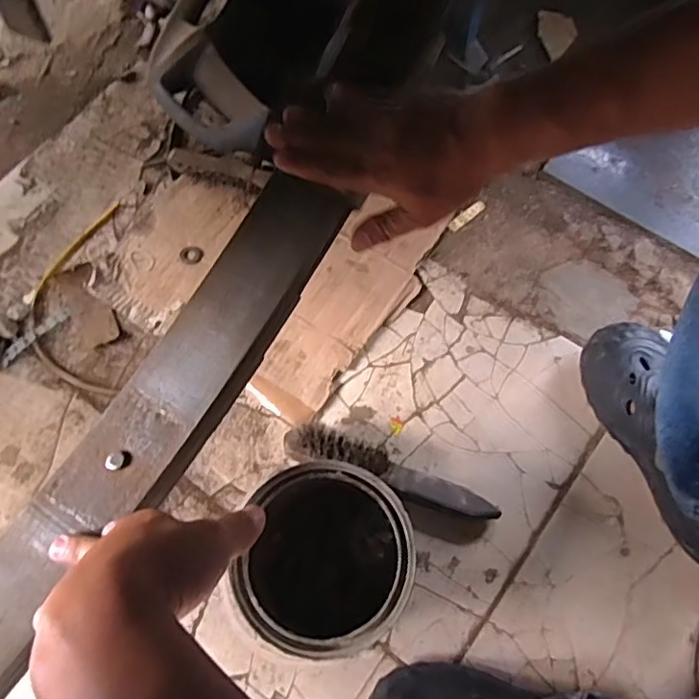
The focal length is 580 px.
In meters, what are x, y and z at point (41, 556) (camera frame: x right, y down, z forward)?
(-0.196, 0.132, 0.370)

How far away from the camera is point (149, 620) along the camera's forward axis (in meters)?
0.22

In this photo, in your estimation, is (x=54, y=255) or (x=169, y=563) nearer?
(x=169, y=563)

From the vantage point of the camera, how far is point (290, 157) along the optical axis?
436 millimetres

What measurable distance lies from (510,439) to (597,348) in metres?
0.14

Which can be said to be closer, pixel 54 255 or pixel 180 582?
pixel 180 582

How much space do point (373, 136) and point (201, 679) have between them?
0.34 metres

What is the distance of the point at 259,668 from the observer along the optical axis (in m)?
0.58

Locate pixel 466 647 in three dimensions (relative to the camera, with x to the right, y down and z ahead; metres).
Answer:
(0.116, 0.295, 0.574)

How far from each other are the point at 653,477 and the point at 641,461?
0.063 ft

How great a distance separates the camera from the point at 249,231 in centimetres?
45.4

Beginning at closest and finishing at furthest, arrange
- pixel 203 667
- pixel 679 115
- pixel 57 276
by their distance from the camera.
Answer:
pixel 203 667, pixel 679 115, pixel 57 276

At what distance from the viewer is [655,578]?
58.6 cm

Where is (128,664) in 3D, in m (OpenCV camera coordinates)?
(-0.076, 0.109, 0.200)

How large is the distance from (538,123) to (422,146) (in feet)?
0.25

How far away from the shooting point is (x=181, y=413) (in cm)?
41.4

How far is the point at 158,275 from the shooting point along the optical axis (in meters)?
0.72

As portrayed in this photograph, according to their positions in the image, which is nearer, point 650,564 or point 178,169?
point 650,564

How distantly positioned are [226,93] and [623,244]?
549mm

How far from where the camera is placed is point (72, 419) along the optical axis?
66.7 centimetres

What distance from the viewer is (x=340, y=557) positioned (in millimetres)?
577

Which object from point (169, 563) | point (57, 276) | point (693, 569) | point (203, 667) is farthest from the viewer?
point (57, 276)

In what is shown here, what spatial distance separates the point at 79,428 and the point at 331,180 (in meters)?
0.43
